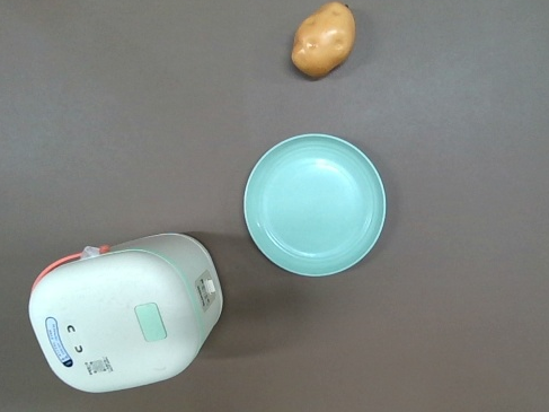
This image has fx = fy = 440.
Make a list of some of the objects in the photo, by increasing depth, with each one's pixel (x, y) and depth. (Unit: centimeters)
1. white rice cooker: [135, 313], 48.6 cm
2. brown potato: [326, 38], 52.5 cm
3. turquoise plate: [315, 204], 62.2 cm

